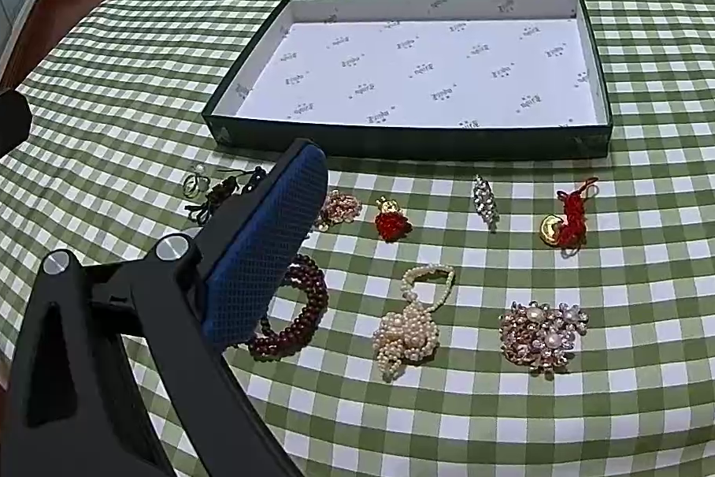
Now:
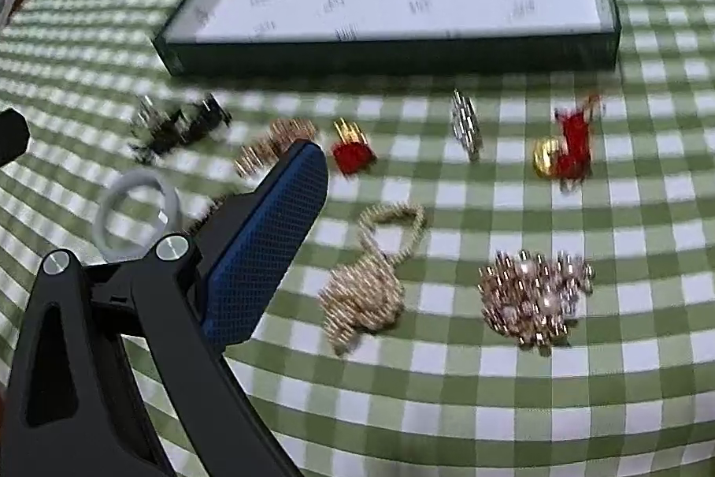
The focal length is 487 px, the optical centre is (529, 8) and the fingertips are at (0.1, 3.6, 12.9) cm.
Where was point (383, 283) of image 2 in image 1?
[424, 326]
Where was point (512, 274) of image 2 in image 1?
[524, 319]
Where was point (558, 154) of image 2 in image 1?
[560, 226]
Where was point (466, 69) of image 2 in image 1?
[483, 156]
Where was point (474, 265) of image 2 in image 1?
[494, 312]
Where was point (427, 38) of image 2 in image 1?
[449, 127]
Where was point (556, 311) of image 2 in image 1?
[558, 346]
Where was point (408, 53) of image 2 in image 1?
[433, 139]
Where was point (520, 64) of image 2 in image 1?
[527, 152]
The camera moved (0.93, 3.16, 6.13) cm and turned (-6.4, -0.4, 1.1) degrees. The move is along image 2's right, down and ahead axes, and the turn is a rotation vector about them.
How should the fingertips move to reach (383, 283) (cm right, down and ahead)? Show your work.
Match in image 1: (424, 326)
Lens distortion: significant, but it mostly cancels in the depth
Corrected for the turn = (424, 326) rotated by (6.4, 0.4, -1.1) degrees = (439, 255)
Parallax in x = 439 - 383 = 56 px
Pixels from centre = 439 - 529 = -90 px
Depth = (focal length * move right - pixels from centre * move ahead) / parallax = (487 * 0.93 - (-90) * 6.13) / 56 = (452.91 - (-551.7)) / 56 = 1004.61 / 56 = 17.9 cm
Right of the camera ≈ -6.3 cm
Down from the camera ≈ 11.8 cm
Offset = (right, down, depth) - fingertips = (-6.3, 11.8, 17.9) - (0.1, 3.6, 12.9) = (-6.4, 8.2, 5.0) cm
If I closed now, would that point be between the fingertips? no
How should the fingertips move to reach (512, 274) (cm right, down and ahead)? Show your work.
Match in image 1: (524, 319)
Lens distortion: too large to triangulate
Depth by eye ≈ 18.4 cm
Right of the camera ≈ -0.7 cm
Down from the camera ≈ 11.3 cm
Offset = (right, down, depth) - fingertips = (-0.7, 11.3, 18.4) - (0.1, 3.6, 12.9) = (-0.8, 7.7, 5.5) cm
If I closed now, would that point be between the fingertips? no
